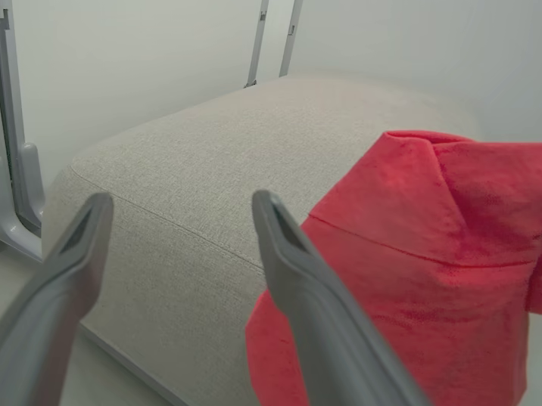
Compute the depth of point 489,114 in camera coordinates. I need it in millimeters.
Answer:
1251 millimeters
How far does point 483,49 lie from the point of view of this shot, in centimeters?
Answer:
118.6 centimeters
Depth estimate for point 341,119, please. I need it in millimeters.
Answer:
690 millimeters
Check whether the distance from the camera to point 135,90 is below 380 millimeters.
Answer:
no
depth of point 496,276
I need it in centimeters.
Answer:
18.5 centimeters
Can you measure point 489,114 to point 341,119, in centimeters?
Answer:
78.4 centimeters
